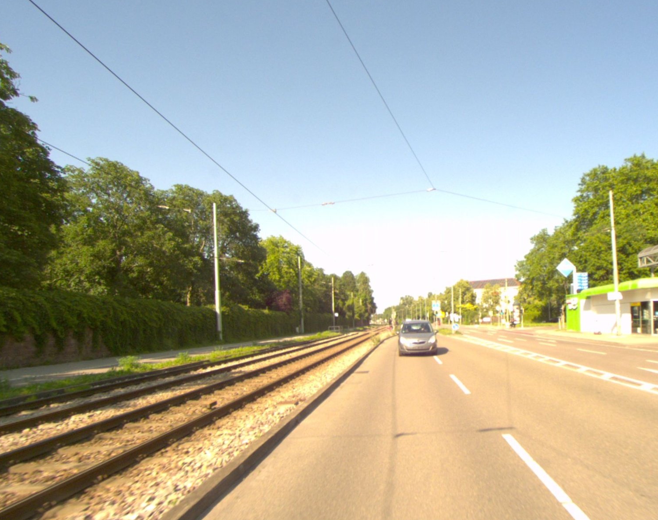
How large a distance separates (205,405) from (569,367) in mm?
10375

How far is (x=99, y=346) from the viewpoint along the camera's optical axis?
20.4 metres

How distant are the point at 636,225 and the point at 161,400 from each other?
55.4m

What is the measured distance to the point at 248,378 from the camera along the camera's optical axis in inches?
495

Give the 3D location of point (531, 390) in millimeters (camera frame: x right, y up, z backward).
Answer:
(4471, -2838, -7849)

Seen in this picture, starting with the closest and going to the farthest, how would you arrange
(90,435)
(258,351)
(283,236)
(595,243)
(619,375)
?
(90,435)
(619,375)
(258,351)
(595,243)
(283,236)

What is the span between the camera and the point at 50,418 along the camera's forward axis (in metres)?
9.13

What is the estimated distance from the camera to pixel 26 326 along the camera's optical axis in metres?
16.9

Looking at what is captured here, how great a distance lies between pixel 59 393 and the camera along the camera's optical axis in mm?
11268

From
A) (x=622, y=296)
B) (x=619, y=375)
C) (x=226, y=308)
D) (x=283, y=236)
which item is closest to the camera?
(x=619, y=375)

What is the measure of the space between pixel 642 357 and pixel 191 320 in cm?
2518

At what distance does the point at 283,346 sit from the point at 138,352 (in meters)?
9.21

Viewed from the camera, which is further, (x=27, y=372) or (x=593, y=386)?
(x=27, y=372)

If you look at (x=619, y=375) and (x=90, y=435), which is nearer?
(x=90, y=435)

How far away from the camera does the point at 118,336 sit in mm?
21413

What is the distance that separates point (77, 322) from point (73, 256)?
19.3 meters

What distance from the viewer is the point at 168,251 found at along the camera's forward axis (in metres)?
35.1

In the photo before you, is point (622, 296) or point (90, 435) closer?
point (90, 435)

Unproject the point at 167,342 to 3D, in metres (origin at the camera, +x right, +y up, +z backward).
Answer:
(-9.02, -4.95, -24.96)

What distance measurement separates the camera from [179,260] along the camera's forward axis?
118 feet

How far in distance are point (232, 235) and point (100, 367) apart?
31330 millimetres

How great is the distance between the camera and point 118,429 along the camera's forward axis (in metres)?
7.11

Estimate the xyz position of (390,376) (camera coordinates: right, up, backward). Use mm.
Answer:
(1915, -3538, -11716)
